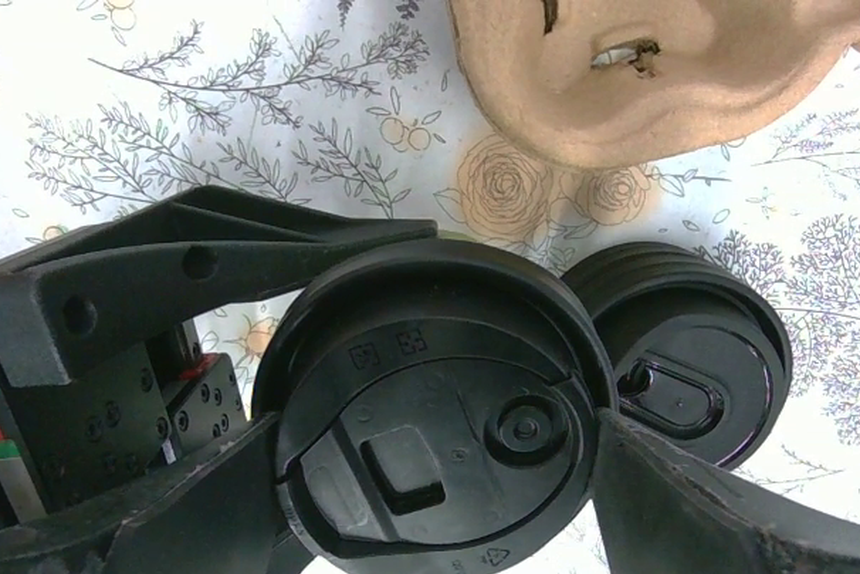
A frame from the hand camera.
Along the tool's pointing axis, how far past the tip is the brown pulp cup carrier?
[A] 10 cm
[B] 21 cm

[A] 10 cm

Along the tool's pointing axis, how far past the tip is the chunky round black plastic lid seen at (694, 337)?
[A] 3 cm
[B] 5 cm
[C] 1 cm
[D] 9 cm

[B] 5 cm

Side of the brown pulp cup carrier with respect to the end effector: left or right?
[A] right
[B] left

[A] right

